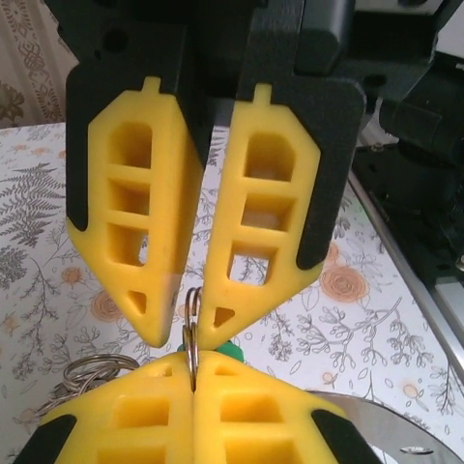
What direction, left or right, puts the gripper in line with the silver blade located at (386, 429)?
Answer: right
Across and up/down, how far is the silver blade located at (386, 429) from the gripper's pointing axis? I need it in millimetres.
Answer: right 128 millimetres, then down 149 millimetres
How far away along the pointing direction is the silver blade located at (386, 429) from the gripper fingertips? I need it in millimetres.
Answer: 93 millimetres
